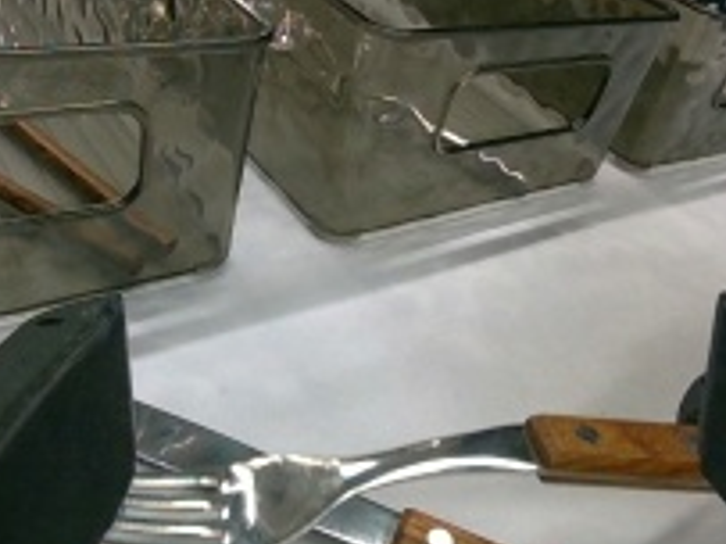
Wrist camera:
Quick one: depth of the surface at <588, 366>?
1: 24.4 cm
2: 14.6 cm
1
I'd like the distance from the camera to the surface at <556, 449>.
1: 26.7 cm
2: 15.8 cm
2
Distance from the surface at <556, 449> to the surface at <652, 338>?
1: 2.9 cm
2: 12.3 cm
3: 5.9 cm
2
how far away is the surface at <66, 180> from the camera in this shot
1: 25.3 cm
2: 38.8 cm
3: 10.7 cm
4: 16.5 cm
1
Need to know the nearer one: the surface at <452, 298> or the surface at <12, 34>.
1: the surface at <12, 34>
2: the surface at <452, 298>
2
